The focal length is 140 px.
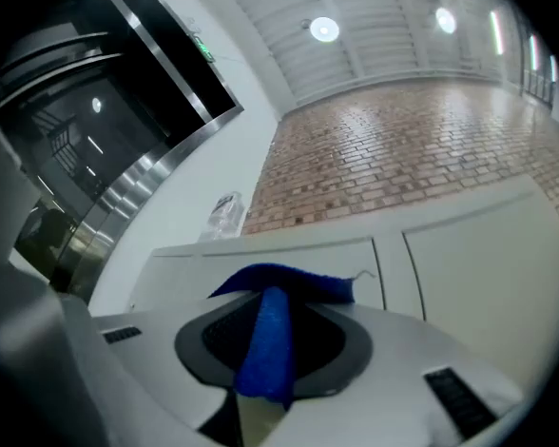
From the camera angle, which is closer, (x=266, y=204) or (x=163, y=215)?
(x=163, y=215)

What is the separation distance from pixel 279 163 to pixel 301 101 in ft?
8.703

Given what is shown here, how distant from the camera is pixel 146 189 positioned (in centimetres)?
39.6

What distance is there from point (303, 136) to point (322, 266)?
5.375 feet

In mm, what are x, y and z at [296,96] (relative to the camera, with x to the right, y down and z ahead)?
(396, -2877, 2602)

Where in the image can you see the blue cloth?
(269, 336)

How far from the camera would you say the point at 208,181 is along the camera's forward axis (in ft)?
2.299

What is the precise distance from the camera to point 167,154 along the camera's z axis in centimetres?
47.9

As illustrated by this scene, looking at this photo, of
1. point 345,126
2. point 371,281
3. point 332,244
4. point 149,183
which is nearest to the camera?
point 371,281

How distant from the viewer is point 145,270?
1.066ft

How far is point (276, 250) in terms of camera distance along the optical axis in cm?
17.5

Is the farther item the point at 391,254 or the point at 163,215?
the point at 163,215

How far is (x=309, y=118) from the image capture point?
176.9cm

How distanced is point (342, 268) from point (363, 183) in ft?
2.409

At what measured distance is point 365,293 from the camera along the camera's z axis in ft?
0.346

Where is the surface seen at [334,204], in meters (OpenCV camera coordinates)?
(0.279, -0.099, 0.704)

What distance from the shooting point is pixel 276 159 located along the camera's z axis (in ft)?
4.401

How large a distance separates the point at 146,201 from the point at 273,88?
336.9cm
